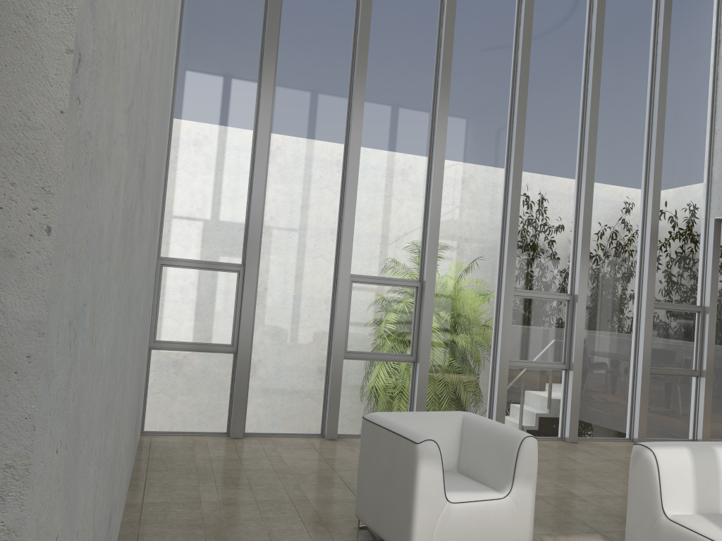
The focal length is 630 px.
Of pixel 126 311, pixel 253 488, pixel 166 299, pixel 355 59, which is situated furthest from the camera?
pixel 355 59

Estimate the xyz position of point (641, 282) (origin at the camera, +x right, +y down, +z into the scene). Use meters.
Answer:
(3.26, 0.14, 7.27)

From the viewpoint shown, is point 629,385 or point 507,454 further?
point 629,385

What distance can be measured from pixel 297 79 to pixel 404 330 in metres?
2.75

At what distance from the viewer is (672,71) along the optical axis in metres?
7.49

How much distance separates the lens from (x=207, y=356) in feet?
19.3

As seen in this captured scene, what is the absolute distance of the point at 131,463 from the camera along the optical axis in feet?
14.1

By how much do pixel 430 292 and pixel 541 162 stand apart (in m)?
2.00

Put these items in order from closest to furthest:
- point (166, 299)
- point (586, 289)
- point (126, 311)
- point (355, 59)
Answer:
point (126, 311) → point (166, 299) → point (355, 59) → point (586, 289)

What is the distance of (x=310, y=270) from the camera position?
6.17 metres

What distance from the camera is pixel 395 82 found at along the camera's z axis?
647cm

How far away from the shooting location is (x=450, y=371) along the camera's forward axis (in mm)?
6589

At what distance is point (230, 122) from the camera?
5979mm

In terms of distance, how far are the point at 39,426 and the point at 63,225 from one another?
11.5 inches

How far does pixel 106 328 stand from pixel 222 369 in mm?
4305

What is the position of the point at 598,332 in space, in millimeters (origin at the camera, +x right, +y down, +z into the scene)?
(2703, 703, 7124)

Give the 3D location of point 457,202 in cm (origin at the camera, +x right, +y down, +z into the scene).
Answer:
(102, -72, 664)

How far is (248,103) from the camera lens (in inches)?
237

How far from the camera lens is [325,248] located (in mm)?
6220

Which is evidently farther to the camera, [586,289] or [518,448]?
[586,289]

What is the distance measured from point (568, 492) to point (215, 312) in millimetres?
3444

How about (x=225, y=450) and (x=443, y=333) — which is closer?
(x=225, y=450)

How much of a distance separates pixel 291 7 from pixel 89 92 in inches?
221
